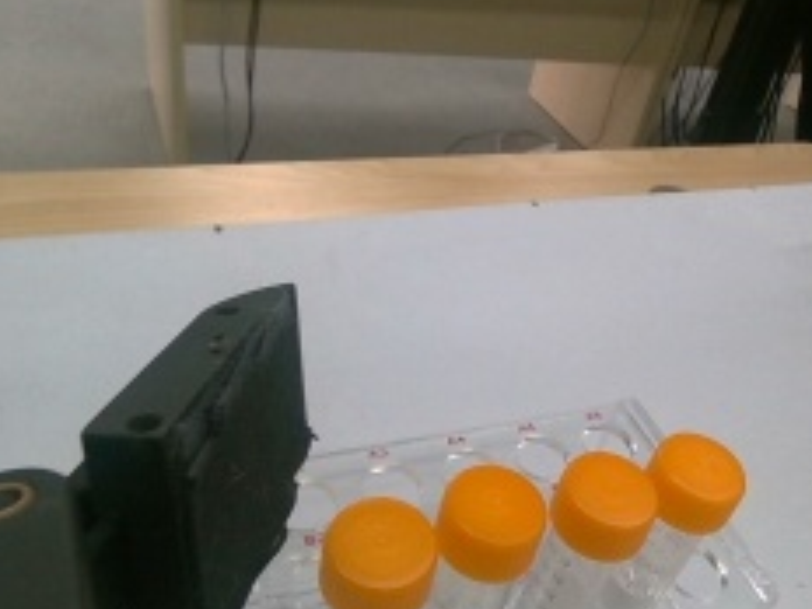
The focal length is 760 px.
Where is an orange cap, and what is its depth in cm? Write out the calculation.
Location: (376, 575)
Opposite edges: (323, 561), (435, 561)
Size in the image = 435 − 323 = 112 px
Physical size ≈ 1.9 cm
Distance from the camera = focal length × physical size ÷ size in the image = 760 × 1.9 ÷ 112 = 12.9 cm
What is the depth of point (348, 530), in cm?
13.5
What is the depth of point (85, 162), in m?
1.666
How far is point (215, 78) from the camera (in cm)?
157.9
